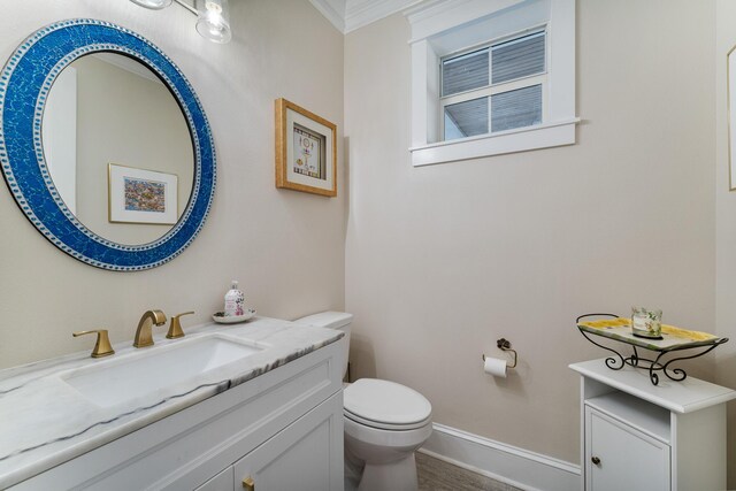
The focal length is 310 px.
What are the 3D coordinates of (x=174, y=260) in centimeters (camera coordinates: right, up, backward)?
(-73, -6, -116)

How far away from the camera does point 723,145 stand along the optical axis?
1.16 meters

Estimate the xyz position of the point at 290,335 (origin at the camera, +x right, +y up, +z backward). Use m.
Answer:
(-0.28, -0.32, -1.11)

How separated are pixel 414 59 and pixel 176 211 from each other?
1529 mm

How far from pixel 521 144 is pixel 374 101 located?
95 cm

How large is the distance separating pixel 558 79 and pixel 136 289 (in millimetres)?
1973

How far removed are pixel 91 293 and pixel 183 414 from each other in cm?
59

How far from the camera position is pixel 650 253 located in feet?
4.28

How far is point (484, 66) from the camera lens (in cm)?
180

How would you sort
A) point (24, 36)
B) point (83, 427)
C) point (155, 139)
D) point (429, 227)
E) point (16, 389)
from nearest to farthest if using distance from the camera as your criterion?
point (83, 427) → point (16, 389) → point (24, 36) → point (155, 139) → point (429, 227)

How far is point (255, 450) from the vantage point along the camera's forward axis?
0.80 metres

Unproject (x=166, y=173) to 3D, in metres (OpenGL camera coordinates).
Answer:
(-0.75, 0.27, -1.13)

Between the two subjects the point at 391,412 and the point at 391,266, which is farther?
the point at 391,266

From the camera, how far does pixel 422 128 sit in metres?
1.79

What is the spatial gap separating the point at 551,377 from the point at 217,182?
1791mm

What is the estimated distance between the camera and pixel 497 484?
61.7 inches

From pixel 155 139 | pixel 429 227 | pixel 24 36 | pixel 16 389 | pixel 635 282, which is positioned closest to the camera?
pixel 16 389

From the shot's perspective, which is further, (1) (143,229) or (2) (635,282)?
(2) (635,282)

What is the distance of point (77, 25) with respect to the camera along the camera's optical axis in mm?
908

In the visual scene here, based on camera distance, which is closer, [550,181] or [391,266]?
[550,181]

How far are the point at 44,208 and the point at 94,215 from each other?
0.11 m

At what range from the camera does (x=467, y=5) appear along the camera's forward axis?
1.66 metres

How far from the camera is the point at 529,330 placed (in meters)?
1.54
